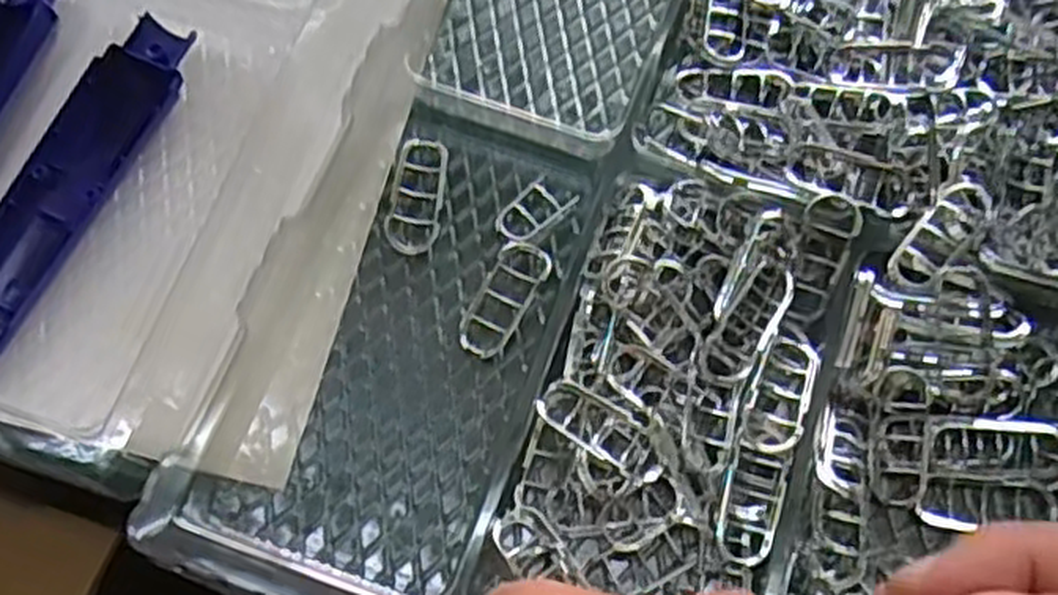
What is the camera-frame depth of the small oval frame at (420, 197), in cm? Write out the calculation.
Edge pixels: (425, 139), (406, 255)
Real size parallel to the image plane ~ 5.1 cm
Apparent size = sqrt((425 - 406)**2 + (255 - 139)**2) = 118 px
Focal length ~ 930 px
Distance from the camera = focal length * real size / apparent size = 930 * 5.1 / 118 = 40.2 cm
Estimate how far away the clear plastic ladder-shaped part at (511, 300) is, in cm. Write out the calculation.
Edge pixels: (536, 245), (469, 353)
Real size parallel to the image plane ~ 5.2 cm
Apparent size = sqrt((536 - 469)**2 + (353 - 245)**2) = 127 px
Distance from the camera = focal length * real size / apparent size = 930 * 5.2 / 127 = 38.1 cm
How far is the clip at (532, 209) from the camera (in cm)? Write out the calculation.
Edge pixels: (494, 229), (580, 196)
Real size parallel to the image plane ~ 3.9 cm
Apparent size = sqrt((580 - 494)**2 + (229 - 196)**2) = 92 px
Distance from the camera = focal length * real size / apparent size = 930 * 3.9 / 92 = 39.4 cm
